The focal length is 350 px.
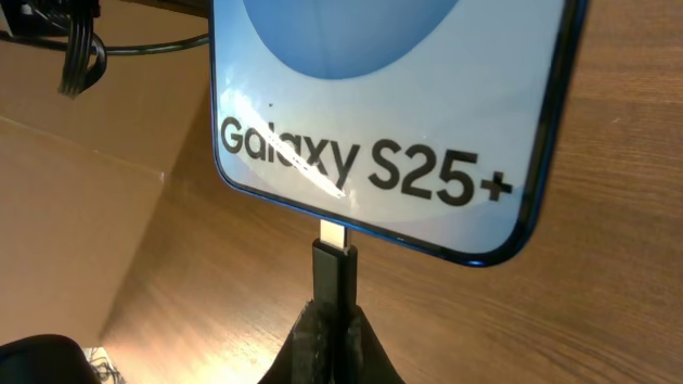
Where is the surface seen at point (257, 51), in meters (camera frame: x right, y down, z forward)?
(-0.019, -0.031, 0.077)

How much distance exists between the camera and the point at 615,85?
361 millimetres

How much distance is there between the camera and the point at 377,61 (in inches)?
2.43

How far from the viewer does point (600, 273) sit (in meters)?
0.322

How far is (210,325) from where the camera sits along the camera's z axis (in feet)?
1.917

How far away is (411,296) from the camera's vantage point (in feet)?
1.353

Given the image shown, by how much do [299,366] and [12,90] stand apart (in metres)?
0.849

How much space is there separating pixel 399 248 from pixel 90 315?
0.797 meters

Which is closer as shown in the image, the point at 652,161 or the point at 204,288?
the point at 652,161

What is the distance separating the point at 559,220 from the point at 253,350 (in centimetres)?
44.0

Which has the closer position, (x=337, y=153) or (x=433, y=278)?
(x=337, y=153)

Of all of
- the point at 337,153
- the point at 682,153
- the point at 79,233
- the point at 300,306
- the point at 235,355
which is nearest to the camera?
the point at 337,153

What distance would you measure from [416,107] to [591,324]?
0.358 meters

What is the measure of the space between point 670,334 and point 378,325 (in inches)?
10.47

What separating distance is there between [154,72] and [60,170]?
28.1 cm

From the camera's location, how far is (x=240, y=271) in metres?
0.584

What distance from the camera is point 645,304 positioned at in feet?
0.983

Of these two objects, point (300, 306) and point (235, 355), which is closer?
point (300, 306)

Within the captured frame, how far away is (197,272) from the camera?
643 mm

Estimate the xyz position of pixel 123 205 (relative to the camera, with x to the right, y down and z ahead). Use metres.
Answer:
(-0.503, 0.031, 0.801)

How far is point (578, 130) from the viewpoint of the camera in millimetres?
367

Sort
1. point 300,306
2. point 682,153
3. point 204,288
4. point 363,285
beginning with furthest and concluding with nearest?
point 204,288, point 300,306, point 363,285, point 682,153

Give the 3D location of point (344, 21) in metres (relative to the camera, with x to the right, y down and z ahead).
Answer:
(0.000, -0.031, 0.064)
